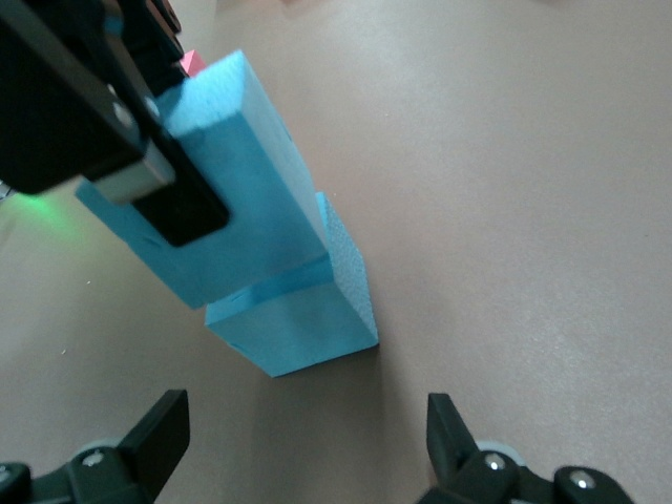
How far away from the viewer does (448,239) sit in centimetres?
22.8

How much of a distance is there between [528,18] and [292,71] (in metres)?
0.24

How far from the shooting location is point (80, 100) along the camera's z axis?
0.09 meters

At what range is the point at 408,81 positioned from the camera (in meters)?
0.34

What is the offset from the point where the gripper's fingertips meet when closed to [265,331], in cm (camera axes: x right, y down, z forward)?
(-2.3, -2.4, 2.2)

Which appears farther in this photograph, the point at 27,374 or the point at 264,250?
the point at 27,374

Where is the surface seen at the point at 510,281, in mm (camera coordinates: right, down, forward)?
(84, 14, 199)

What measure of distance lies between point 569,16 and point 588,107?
115 mm

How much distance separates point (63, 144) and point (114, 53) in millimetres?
31

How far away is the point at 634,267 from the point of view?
0.18 meters

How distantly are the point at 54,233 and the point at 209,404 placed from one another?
330 millimetres

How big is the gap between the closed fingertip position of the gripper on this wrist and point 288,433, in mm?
45

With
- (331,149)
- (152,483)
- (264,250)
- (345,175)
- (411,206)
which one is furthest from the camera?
(331,149)

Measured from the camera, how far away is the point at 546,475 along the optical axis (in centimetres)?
14.7

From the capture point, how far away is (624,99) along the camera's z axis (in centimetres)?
24.0

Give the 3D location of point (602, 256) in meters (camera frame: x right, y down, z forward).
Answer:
(0.123, 0.001, 0.188)

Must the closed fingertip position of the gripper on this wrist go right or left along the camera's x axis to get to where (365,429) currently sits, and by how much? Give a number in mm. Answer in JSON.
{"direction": "right", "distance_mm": 23}

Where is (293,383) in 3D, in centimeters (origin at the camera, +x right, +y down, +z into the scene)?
(-2.4, 6.8, 21.3)

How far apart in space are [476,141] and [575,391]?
16.8 cm

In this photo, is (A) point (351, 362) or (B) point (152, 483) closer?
(B) point (152, 483)

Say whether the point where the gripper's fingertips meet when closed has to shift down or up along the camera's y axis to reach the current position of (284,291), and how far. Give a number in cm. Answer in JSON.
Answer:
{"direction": "up", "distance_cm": 4.4}

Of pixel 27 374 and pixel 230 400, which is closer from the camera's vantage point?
pixel 230 400

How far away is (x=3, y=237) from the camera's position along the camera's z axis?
0.48 meters

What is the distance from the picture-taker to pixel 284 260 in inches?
6.08

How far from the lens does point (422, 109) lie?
1.019 feet

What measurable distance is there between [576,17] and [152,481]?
389 millimetres

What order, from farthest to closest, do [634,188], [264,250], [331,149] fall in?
[331,149], [634,188], [264,250]
